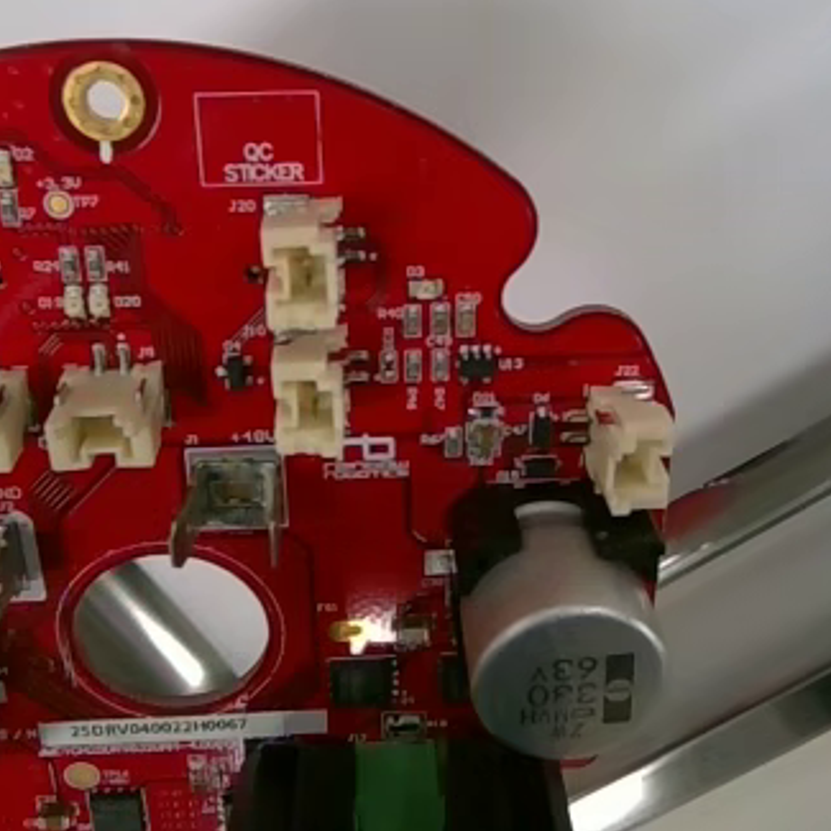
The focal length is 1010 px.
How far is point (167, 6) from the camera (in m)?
0.129
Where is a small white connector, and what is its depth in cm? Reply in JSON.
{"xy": [627, 446], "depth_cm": 9.1}
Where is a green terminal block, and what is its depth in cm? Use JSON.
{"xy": [400, 811], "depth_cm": 9.7}
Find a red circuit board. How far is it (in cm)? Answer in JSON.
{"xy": [430, 249], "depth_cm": 8.9}
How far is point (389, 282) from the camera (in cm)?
9.0
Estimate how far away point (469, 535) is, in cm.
9.2
